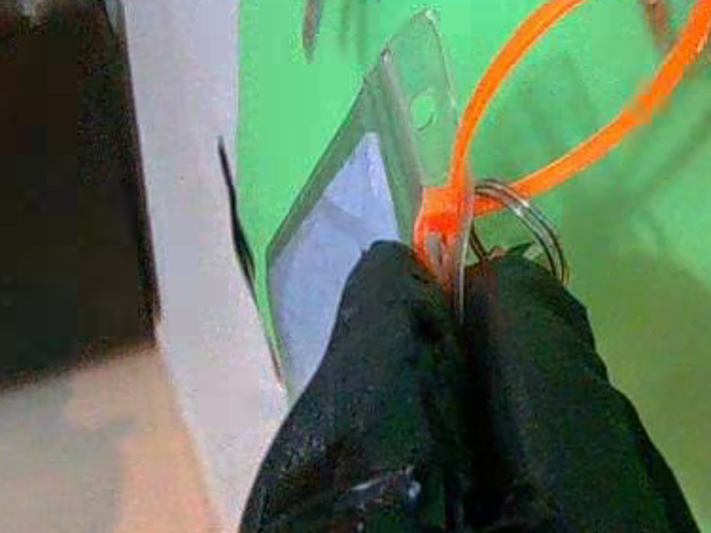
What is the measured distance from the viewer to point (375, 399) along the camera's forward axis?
0.07m

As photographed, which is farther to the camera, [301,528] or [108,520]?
[108,520]

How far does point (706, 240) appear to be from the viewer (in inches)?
4.31

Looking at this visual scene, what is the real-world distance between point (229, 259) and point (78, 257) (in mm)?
443

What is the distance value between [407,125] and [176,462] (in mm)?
836

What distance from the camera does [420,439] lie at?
0.06 m

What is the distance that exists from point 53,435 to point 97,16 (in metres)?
0.52

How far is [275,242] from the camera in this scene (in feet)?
0.63

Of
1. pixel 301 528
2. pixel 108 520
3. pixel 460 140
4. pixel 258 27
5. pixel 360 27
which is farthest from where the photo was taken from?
pixel 108 520

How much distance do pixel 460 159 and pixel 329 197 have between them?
0.05 meters

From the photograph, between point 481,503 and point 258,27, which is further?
point 258,27

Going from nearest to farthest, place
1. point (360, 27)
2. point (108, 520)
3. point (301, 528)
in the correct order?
1. point (301, 528)
2. point (360, 27)
3. point (108, 520)

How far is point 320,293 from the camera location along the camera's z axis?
0.547 ft

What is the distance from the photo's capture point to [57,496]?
0.88 metres

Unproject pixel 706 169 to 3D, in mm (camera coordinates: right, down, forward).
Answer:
(50, -14, 106)

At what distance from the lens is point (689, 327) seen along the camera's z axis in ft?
0.39

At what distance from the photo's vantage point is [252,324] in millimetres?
434

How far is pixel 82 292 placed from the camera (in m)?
0.86

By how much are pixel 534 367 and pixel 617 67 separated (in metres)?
0.07

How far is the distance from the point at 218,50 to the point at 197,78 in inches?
2.29

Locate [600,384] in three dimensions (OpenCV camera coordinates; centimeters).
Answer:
(2.3, 1.1, 7.2)

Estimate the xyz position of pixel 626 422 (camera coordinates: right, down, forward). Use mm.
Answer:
(25, 14, 70)

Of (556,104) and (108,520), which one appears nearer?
(556,104)
